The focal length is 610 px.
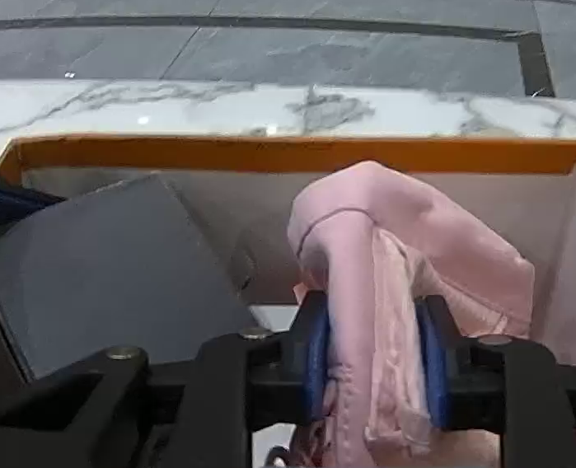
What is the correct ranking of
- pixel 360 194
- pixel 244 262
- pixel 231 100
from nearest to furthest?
pixel 360 194 < pixel 244 262 < pixel 231 100

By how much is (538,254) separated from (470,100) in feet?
0.68

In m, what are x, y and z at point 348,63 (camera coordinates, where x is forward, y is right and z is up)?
(1.191, 0.117, 0.336)

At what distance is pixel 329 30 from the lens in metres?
1.30

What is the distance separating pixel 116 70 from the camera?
126.2 cm

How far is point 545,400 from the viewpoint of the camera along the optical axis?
2.90 inches

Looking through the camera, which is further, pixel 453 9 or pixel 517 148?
pixel 453 9

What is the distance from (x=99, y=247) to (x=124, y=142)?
0.04 m

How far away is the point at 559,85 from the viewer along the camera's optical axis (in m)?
1.08

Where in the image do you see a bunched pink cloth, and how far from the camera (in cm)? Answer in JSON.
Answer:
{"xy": [388, 259], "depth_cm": 12.4}

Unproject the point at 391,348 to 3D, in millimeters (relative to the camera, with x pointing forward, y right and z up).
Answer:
(111, 18, -21)

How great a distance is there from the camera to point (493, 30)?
4.087 ft

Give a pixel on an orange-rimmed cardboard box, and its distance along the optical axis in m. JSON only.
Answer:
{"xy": [305, 150], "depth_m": 0.198}

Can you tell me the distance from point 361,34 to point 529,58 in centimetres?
36.3

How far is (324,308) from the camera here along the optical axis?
0.12 m

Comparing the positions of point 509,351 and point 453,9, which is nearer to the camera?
point 509,351

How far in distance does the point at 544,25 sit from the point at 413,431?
1.37 meters

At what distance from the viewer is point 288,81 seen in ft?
3.81

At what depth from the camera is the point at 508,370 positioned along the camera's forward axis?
0.08m

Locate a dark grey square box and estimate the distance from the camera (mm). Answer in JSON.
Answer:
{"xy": [100, 269], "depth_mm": 185}

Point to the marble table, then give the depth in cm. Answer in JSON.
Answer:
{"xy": [222, 103], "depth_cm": 42.0}
